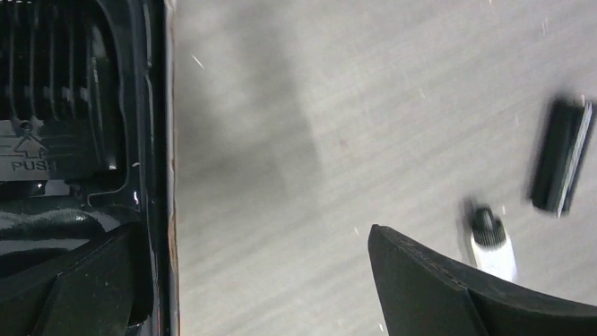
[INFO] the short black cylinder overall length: 6.6 centimetres
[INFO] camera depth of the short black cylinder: 21.1 centimetres
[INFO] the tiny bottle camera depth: 21.9 centimetres
